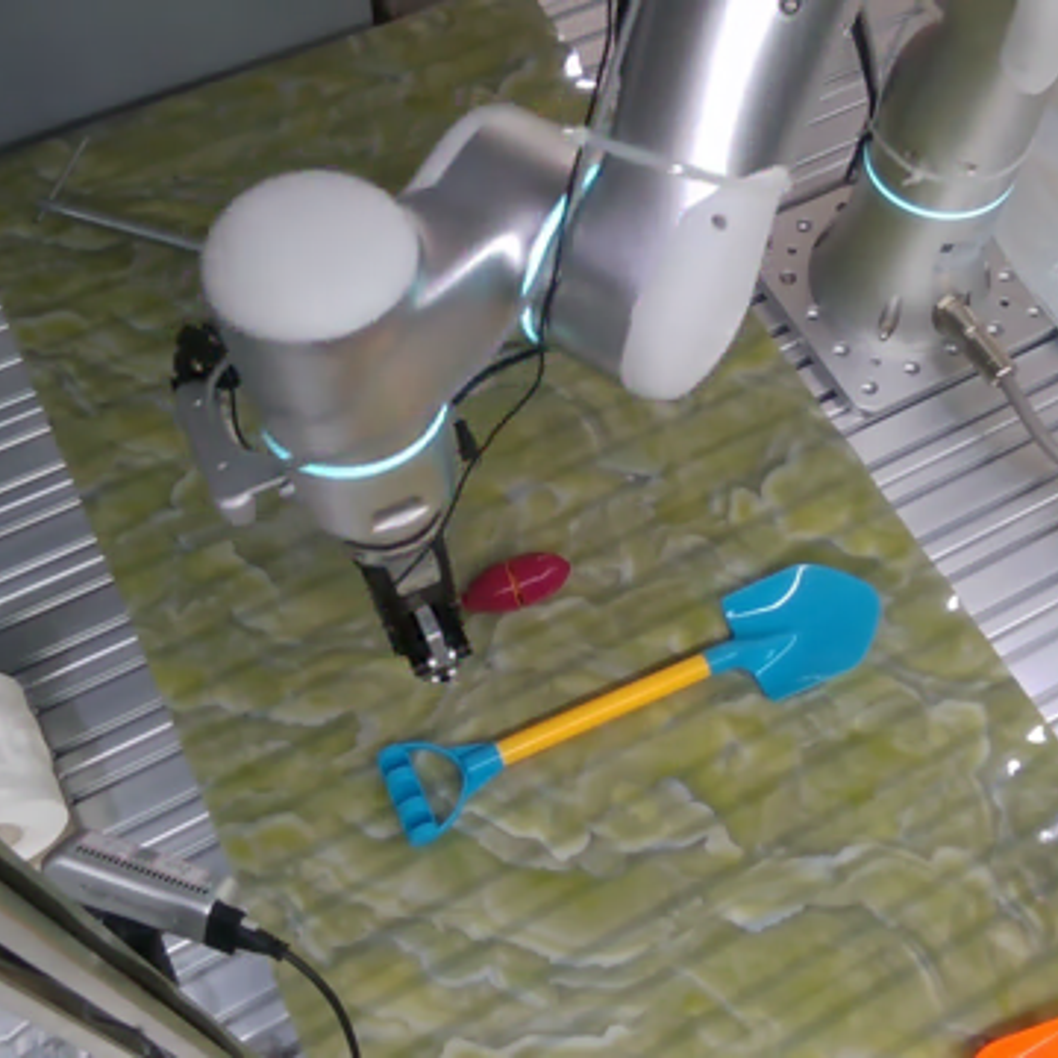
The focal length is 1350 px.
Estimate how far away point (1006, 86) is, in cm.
95.8
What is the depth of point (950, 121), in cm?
99.8
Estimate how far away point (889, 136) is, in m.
1.05
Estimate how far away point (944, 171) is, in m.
1.04
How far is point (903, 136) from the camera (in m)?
1.03
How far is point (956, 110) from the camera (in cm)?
98.8
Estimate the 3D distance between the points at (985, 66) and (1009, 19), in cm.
5.2
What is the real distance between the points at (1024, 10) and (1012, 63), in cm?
5.3
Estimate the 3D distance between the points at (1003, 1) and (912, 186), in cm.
19.2
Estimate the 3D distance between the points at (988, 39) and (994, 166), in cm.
13.0
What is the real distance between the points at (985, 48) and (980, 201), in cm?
15.8
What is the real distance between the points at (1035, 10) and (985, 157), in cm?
15.3
